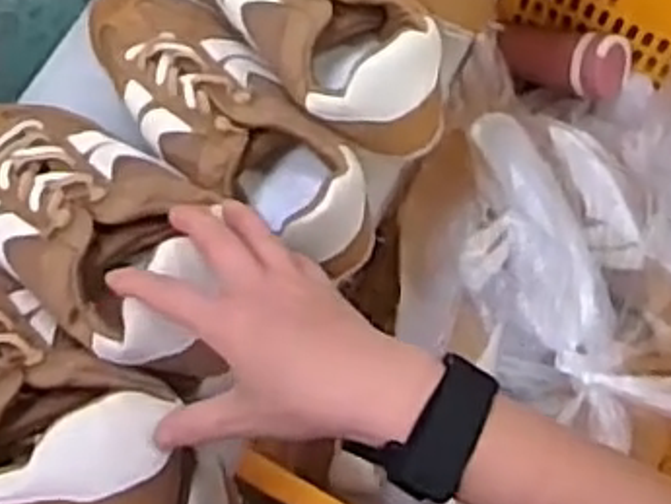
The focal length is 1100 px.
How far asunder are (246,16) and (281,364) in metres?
0.270

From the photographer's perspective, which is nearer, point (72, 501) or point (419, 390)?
point (419, 390)

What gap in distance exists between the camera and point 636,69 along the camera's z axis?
1.168 metres

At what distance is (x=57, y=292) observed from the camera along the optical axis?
1.884ft

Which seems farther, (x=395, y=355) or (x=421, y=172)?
(x=421, y=172)

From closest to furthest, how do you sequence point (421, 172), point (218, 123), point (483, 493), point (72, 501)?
point (483, 493)
point (72, 501)
point (218, 123)
point (421, 172)

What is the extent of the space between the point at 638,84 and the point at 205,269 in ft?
2.462

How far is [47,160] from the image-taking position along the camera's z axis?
627 millimetres

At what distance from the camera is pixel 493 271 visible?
87.7 centimetres

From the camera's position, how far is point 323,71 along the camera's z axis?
2.348ft

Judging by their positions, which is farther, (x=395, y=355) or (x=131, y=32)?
(x=131, y=32)

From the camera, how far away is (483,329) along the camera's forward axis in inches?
33.37

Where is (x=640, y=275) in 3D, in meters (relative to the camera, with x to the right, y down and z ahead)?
(0.253, 0.019, 0.914)

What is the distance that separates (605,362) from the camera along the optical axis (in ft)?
2.815

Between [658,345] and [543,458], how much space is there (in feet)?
1.683

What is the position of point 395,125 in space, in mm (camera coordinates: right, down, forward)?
(37, -77, 666)

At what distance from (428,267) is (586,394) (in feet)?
0.508

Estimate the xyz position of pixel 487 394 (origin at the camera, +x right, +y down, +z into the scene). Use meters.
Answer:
(0.065, 0.060, 0.478)

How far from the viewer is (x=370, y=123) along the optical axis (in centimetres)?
66.4

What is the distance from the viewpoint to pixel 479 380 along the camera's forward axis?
0.485m

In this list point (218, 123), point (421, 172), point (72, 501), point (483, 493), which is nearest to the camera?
point (483, 493)

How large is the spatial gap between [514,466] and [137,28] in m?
0.390

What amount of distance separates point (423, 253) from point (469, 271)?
4.8 cm
